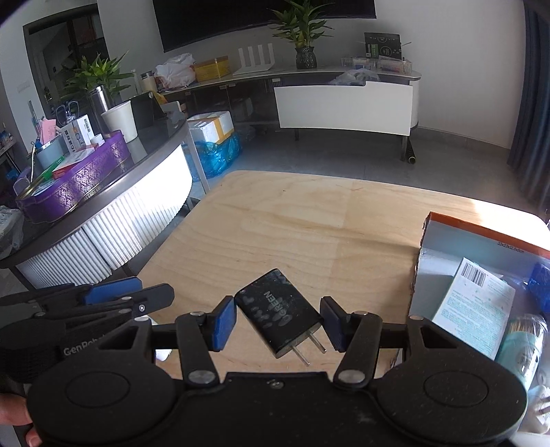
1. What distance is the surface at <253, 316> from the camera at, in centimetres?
around 12.8 cm
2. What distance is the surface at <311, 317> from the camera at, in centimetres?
around 12.2 cm
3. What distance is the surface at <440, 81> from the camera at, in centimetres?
around 97.7 cm
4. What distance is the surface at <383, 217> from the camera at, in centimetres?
around 30.5 cm
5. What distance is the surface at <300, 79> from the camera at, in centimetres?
around 101.1 cm
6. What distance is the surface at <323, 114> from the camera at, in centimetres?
around 100.0 cm
